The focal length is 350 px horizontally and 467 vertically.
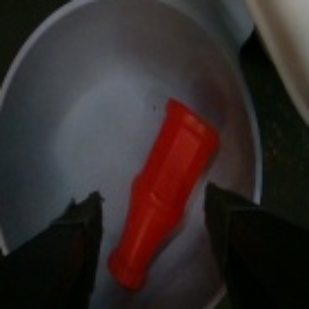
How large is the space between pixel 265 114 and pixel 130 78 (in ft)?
0.259

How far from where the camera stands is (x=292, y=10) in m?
0.090

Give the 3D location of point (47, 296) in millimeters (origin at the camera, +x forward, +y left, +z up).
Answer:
(76, 24, -24)

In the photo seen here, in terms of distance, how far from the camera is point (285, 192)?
0.205 meters

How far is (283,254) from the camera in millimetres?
90

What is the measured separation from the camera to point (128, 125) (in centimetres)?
19.2

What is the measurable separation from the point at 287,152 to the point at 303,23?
0.123 metres

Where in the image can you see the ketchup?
(161,190)

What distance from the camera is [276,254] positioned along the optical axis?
90 mm

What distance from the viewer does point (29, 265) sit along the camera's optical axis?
0.284 ft

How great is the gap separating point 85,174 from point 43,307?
0.122m

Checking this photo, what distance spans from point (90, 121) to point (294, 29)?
4.87 inches

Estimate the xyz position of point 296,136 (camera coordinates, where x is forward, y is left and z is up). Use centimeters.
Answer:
(20.4, -8.1, 0.8)

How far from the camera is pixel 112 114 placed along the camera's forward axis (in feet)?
0.629

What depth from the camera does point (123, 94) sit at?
0.191 metres

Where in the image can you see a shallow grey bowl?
(63,103)
